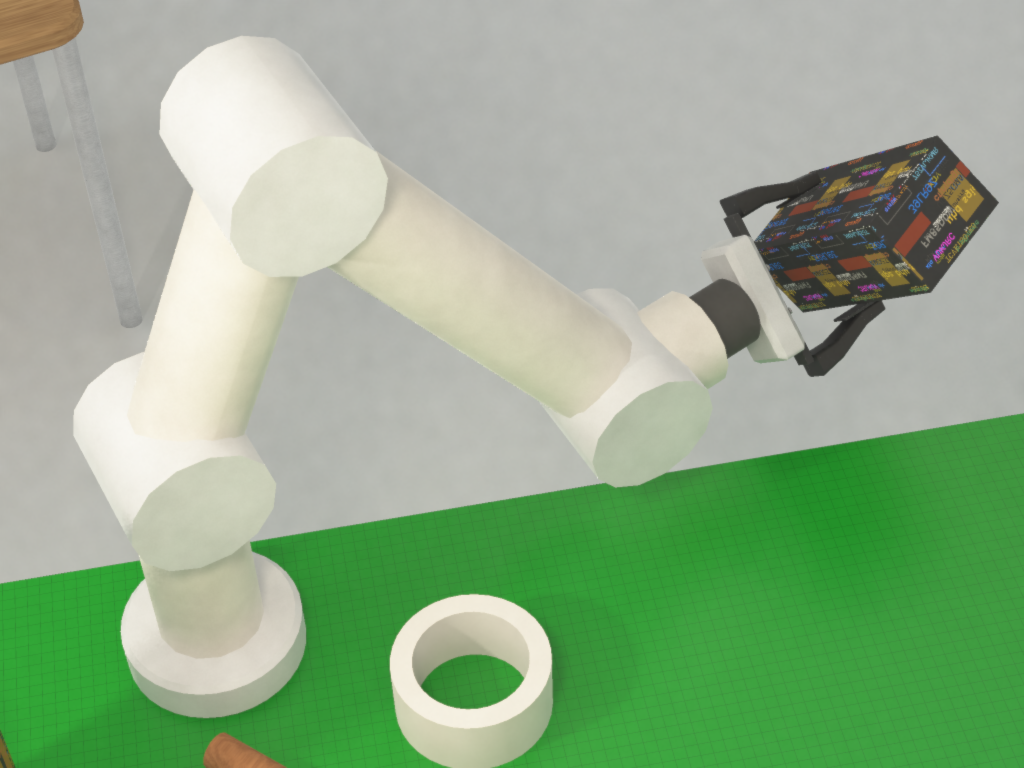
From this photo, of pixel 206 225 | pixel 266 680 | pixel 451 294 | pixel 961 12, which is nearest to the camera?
pixel 206 225

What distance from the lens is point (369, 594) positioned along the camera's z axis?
134.4 cm

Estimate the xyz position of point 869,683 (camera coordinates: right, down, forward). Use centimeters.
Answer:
(23.6, 19.8, 128.1)

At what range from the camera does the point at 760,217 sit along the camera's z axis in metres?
2.50

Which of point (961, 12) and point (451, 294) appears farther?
point (961, 12)

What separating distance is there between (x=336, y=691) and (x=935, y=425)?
1.15 meters

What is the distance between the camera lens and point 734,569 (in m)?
1.35

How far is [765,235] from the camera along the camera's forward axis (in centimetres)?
143.1

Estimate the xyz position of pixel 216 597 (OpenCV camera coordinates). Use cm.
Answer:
(-18.7, 13.5, 122.7)

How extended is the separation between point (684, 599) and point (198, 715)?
0.34 m

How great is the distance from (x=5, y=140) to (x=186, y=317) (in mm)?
1680

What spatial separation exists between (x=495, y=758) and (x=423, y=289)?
0.32 meters

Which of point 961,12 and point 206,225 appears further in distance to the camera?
point 961,12

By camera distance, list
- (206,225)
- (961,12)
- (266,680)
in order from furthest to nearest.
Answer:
(961,12) > (266,680) > (206,225)

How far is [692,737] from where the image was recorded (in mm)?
1257

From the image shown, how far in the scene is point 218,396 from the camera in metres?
1.11

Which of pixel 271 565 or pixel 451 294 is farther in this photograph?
pixel 271 565

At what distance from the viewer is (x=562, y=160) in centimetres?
259.3

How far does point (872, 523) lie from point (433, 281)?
1.389ft

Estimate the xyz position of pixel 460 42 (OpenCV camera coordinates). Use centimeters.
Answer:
(-7.4, -48.9, 277.7)

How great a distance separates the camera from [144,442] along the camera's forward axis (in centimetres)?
113.1

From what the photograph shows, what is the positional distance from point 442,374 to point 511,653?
106.0 cm

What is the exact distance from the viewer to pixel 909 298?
2393 mm
